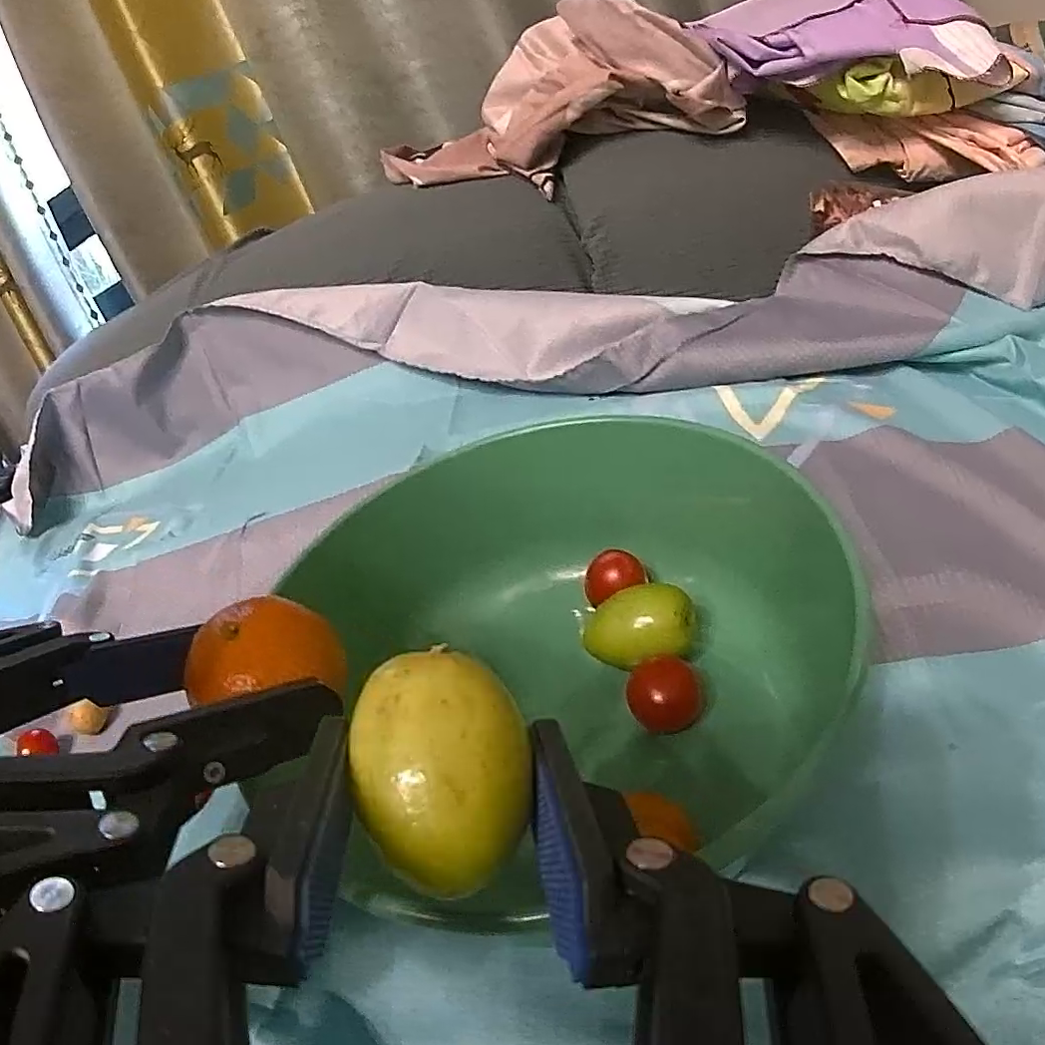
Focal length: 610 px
Grasp planning: width of the yellow-green oval fruit at [440, 748], in cm? Roughly is fine.
3 cm
how far is it the green bowl at [473, 554] to the yellow-green oval fruit at [440, 748]
(in cm) Roughly is fine.
19 cm
